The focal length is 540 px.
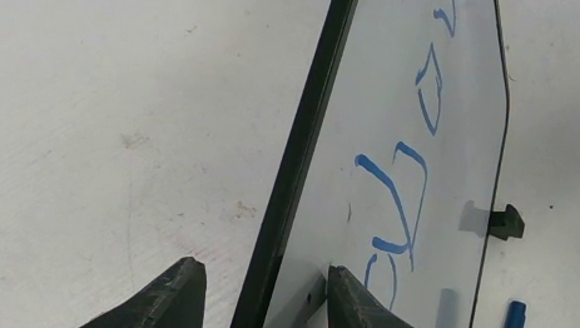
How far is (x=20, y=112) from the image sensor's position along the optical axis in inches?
15.77

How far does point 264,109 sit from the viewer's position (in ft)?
1.409

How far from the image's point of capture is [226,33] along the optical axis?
17.56 inches

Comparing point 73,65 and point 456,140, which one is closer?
point 456,140

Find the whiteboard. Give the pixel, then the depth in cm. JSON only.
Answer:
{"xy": [368, 69], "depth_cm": 16.5}

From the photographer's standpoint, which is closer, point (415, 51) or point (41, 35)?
point (415, 51)

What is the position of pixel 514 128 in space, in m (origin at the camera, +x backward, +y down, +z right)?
(-0.457, -0.029, 0.187)

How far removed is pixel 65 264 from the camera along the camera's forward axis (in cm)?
37.0

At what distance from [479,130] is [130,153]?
0.243m

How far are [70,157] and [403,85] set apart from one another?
0.282 metres

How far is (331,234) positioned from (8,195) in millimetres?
311

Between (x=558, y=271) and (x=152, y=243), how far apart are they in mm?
313

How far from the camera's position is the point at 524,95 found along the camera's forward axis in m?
0.469

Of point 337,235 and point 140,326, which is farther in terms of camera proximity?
point 337,235

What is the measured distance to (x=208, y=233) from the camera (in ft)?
1.284

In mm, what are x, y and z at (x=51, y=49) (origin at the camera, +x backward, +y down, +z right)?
(-420, -87, -182)

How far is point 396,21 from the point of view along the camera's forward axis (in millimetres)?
184

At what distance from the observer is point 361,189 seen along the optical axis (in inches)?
6.65
